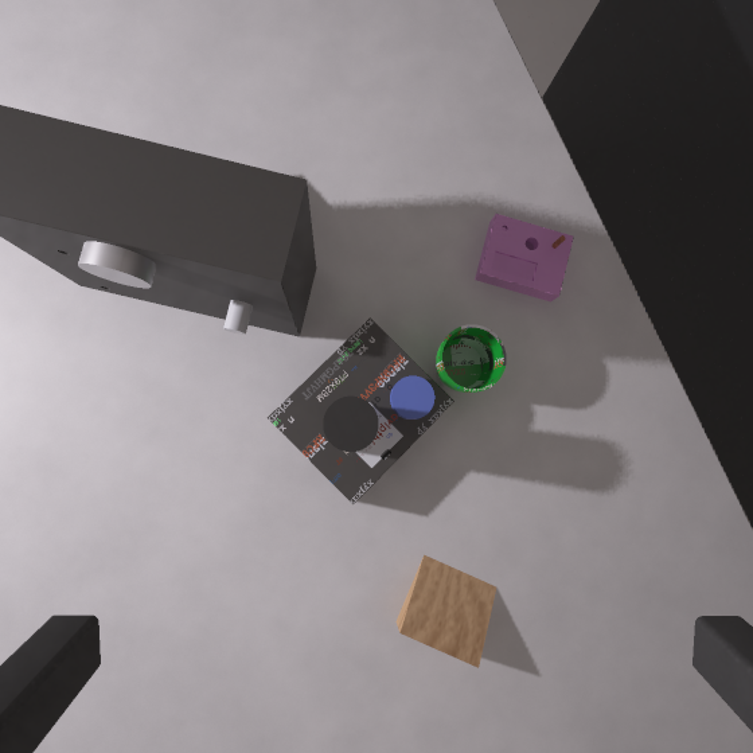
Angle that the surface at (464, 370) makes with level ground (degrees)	0
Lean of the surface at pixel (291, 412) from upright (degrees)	90
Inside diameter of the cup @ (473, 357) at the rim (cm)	4.2
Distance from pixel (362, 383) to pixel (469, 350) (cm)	9.1
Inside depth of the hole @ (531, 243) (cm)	1.0
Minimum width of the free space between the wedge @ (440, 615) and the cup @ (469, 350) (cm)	12.1
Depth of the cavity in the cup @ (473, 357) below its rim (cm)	4.2
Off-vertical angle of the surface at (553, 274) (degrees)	90
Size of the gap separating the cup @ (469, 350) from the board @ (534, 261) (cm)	4.6
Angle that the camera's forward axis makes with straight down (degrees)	7
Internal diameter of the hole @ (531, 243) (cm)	1.0
